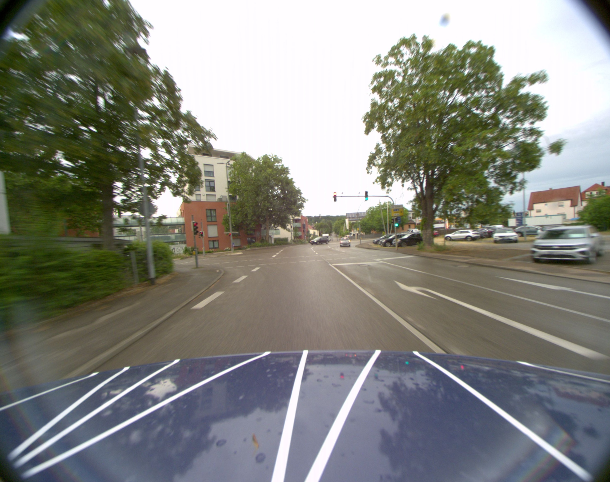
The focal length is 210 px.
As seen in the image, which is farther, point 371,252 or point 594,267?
point 371,252

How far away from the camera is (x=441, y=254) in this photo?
16157 mm

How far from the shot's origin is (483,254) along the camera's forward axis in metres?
14.1

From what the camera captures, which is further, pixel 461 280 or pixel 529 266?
pixel 529 266

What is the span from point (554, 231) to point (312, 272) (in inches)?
471

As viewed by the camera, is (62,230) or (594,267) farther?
(62,230)

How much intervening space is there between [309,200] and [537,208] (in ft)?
228

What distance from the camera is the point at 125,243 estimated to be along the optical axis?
42.4 ft

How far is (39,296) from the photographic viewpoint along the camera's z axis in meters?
4.07

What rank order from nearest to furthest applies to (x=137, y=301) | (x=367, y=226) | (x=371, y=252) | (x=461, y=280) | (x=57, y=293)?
1. (x=57, y=293)
2. (x=137, y=301)
3. (x=461, y=280)
4. (x=371, y=252)
5. (x=367, y=226)

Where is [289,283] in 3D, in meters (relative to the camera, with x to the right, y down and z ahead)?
(-0.64, 1.55, 8.32)

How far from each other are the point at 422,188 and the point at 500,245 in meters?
9.43

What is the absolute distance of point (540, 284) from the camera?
6629mm

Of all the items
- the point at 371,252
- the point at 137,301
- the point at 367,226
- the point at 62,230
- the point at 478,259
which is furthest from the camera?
the point at 367,226

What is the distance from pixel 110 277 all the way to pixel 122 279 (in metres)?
0.73

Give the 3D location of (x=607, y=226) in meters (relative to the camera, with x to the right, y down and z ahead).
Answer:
(41.92, -2.30, 29.74)

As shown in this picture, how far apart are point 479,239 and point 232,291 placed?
33641mm

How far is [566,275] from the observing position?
753cm

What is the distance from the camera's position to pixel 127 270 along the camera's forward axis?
24.5ft

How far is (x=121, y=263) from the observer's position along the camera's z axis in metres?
6.62

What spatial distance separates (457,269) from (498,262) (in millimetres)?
2422

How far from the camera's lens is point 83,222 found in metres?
26.5

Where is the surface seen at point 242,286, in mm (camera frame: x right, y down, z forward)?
(-2394, 1600, 7987)
